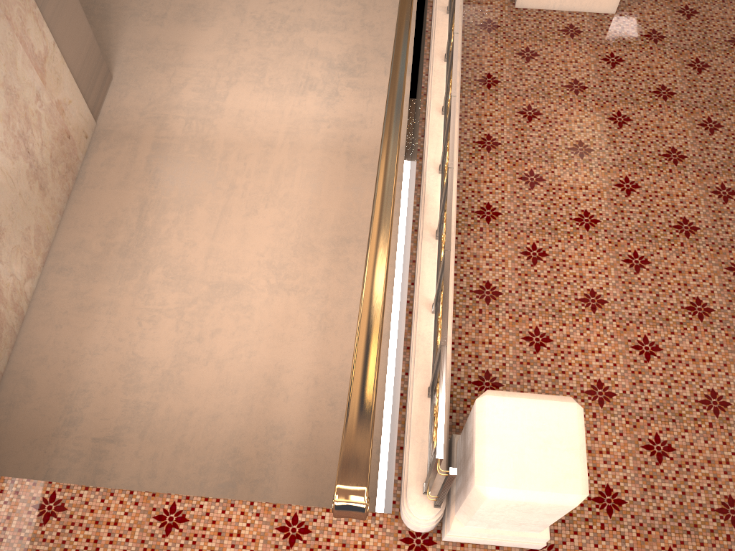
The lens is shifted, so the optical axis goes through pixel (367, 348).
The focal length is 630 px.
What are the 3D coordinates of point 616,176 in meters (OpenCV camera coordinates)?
(1.49, -1.03, 3.80)

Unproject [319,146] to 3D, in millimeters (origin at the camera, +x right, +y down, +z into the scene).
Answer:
(-600, -2503, 7830)

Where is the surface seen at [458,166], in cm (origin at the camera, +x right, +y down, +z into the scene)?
(55, -110, 383)

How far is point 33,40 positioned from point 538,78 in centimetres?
531

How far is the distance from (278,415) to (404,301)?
265cm

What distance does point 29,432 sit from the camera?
618cm

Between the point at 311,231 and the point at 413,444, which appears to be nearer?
the point at 413,444

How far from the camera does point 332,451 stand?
6.12m

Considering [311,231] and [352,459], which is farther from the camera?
[311,231]

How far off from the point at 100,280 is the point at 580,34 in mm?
5309

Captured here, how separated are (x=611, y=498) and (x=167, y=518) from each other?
206 centimetres

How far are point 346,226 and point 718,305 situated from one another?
15.0 ft

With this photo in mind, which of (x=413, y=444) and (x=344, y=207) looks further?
(x=344, y=207)

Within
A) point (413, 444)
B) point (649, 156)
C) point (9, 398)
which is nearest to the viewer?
point (413, 444)

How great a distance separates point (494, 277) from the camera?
11.4 ft

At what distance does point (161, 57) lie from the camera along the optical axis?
8.51 metres

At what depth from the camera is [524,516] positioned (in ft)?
7.76

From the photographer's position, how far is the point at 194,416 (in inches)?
247

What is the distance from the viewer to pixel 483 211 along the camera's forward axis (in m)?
3.68

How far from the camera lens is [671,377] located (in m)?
3.22

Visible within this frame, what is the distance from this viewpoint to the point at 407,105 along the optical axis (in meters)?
8.14

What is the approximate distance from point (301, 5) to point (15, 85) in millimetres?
4353

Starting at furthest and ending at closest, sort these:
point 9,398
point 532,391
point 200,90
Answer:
point 200,90 → point 9,398 → point 532,391
